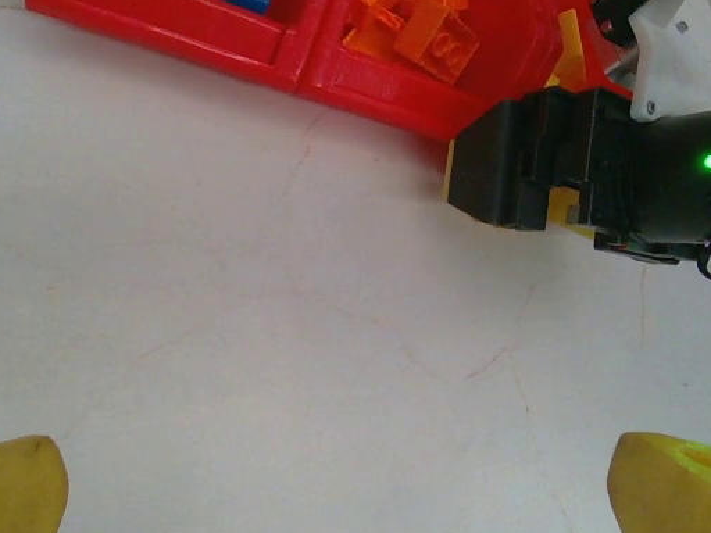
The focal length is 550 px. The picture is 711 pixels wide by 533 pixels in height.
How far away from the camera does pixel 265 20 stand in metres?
0.246

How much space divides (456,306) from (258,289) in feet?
0.384

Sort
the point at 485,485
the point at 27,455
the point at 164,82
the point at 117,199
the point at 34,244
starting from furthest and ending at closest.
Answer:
the point at 485,485
the point at 164,82
the point at 117,199
the point at 34,244
the point at 27,455

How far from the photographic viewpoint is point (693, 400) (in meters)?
0.393

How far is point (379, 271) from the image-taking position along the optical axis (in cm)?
29.2

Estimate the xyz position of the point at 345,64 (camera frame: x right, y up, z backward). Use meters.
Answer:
(-0.005, 0.099, -0.266)

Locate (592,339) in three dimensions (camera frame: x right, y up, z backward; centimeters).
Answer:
(15.3, -4.7, -36.0)

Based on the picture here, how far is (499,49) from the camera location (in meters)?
0.313

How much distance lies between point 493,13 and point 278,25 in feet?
0.468

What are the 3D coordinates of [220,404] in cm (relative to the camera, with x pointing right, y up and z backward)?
(-5.8, -5.9, -23.0)

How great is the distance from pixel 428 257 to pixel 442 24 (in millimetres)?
132

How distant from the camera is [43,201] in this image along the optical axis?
8.57 inches

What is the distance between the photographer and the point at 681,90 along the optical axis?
0.813 ft

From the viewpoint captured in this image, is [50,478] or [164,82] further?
[164,82]

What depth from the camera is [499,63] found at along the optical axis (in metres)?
0.311

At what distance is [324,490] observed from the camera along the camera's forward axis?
241 mm

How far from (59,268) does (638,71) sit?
258mm

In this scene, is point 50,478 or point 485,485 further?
point 485,485

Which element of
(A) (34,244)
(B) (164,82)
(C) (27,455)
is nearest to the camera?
(C) (27,455)

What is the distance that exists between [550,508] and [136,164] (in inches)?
10.94

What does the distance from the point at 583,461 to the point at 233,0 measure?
31.2cm

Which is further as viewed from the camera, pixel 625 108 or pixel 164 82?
pixel 164 82

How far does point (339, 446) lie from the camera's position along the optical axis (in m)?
0.251
